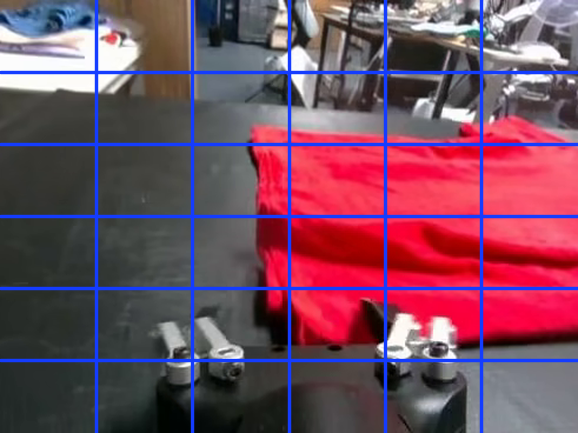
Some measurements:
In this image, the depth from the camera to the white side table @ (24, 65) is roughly 66.3 centimeters.
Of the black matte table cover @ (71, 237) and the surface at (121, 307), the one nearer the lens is the surface at (121, 307).
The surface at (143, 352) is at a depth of 19.9 centimeters.
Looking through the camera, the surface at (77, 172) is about 35.2 centimeters away.
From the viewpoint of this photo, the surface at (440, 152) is 48.2 centimeters away.
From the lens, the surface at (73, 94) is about 53.4 centimeters away.
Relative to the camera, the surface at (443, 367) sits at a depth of 15.3 centimeters.
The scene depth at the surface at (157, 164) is 38.4 centimeters.
